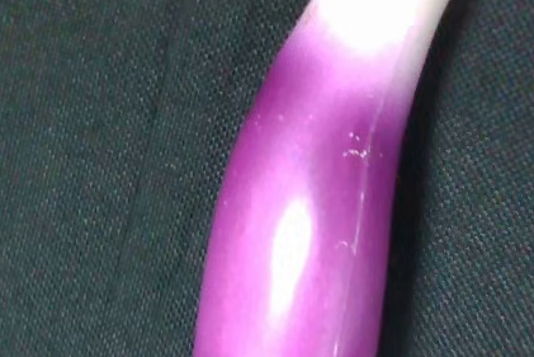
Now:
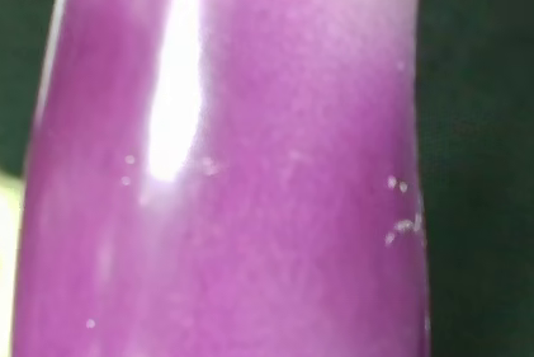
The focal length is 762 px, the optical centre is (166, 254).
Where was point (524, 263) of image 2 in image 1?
[427, 249]
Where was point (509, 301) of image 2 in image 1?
[419, 304]
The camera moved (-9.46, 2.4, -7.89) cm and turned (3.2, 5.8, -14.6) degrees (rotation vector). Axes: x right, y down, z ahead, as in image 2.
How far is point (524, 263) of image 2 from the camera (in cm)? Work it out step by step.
Same point in image 1: (427, 249)
Lens distortion: small
Corrected for the turn = (427, 249) rotated by (-3.2, -5.8, 14.6) degrees = (333, 345)
Shift in x = 333 - 524 = -191 px
Pixels from centre = 333 - 166 = 167 px
Depth = (focal length × move right - pixels from centre × move ahead) / shift = (762 × (-9.46) - 167 × (-7.89)) / (-191) = (-7208.52 - (-1317.63)) / (-191) = -5890.89 / (-191) = 30.8 cm
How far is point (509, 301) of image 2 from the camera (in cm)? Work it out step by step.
Same point in image 1: (419, 304)
Lens distortion: small
Corrected for the turn = (419, 304) rotated by (-3.2, -5.8, 14.6) degrees = (313, 396)
Shift in x = 313 - 509 = -196 px
Pixels from centre = 313 - 166 = 147 px
Depth = (focal length × move right - pixels from centre × move ahead) / shift = (762 × (-9.46) - 147 × (-7.89)) / (-196) = (-7208.52 - (-1159.83)) / (-196) = -6048.69 / (-196) = 30.9 cm
